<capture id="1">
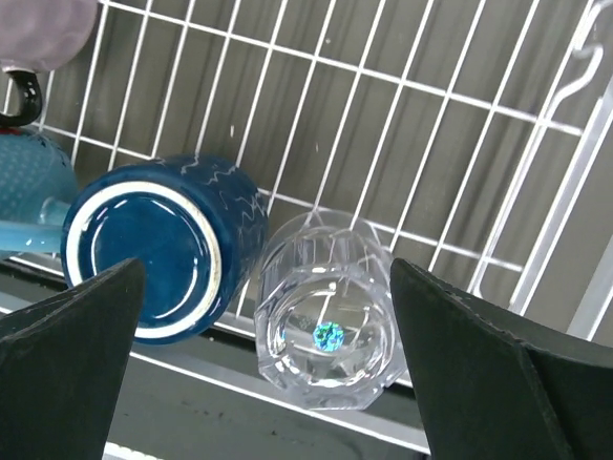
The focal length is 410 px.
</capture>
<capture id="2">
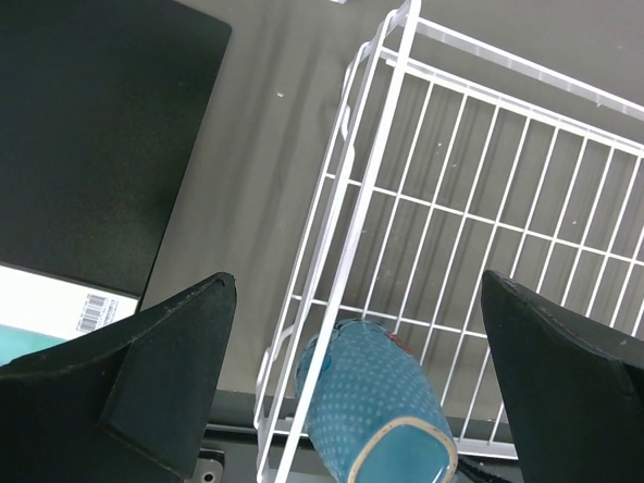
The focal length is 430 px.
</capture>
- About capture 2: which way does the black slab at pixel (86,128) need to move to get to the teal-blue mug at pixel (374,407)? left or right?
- Right.
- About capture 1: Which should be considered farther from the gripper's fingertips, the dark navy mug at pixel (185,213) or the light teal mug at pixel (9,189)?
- The light teal mug.
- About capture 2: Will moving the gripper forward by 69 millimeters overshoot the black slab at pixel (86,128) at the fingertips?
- No.
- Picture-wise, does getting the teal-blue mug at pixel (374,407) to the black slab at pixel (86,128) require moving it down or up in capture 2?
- Up.
